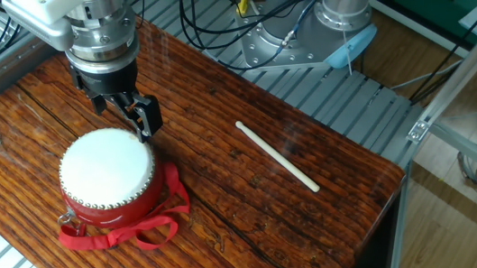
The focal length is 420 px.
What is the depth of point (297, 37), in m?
0.94
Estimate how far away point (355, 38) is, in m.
0.85
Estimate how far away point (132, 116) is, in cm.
58.0
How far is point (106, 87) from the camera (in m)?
0.52
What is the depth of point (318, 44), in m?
0.89
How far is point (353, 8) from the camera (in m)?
0.79
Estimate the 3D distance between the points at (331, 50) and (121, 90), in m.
0.53
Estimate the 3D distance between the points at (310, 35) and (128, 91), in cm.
51.7
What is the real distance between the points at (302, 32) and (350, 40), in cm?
10.9
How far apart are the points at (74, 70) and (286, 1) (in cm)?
52.9
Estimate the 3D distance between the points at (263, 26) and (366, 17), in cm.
25.6
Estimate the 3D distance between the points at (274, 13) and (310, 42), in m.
0.11
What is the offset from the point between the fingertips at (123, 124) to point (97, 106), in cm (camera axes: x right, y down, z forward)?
-3.8, -2.8, -0.5
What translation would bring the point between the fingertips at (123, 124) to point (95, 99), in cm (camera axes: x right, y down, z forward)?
-3.9, -3.5, -1.9
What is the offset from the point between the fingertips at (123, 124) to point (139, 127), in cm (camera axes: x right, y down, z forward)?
3.5, 1.1, -6.3
